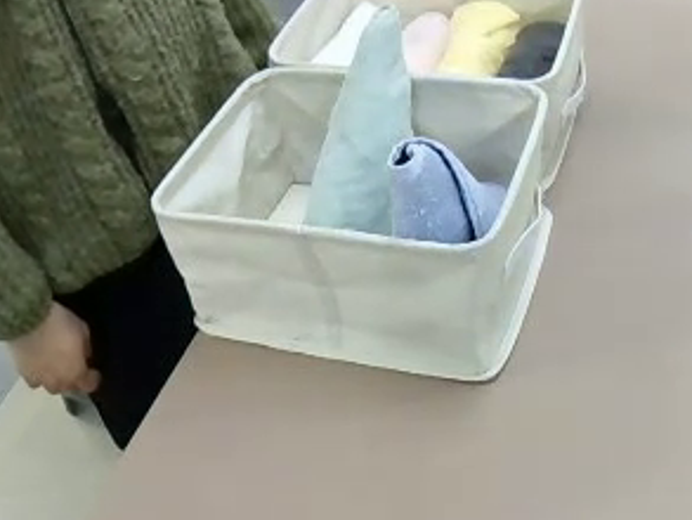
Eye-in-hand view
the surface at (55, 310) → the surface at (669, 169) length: 23 in
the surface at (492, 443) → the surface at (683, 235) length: 11 in
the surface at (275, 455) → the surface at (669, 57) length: 27 in
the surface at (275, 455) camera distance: 25 in
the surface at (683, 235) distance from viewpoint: 29 in
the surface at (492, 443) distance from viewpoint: 24 in
